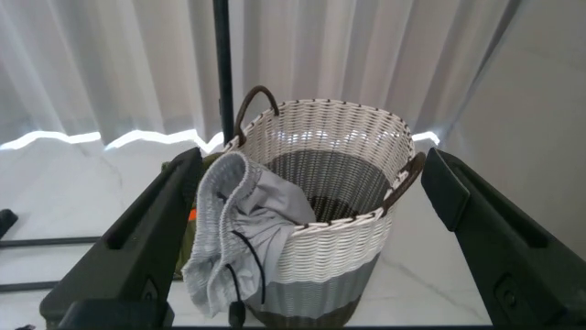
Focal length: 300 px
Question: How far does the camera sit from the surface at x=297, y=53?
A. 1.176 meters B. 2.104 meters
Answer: A. 1.176 meters

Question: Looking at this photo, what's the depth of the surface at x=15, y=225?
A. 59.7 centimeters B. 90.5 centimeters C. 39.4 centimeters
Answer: B. 90.5 centimeters

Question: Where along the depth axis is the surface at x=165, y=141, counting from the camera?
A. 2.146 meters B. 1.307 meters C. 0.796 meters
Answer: B. 1.307 meters

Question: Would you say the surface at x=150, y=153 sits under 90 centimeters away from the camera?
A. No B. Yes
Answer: A. No

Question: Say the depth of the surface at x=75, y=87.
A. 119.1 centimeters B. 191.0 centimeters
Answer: A. 119.1 centimeters

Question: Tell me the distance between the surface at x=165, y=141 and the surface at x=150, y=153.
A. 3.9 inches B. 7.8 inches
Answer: A. 3.9 inches

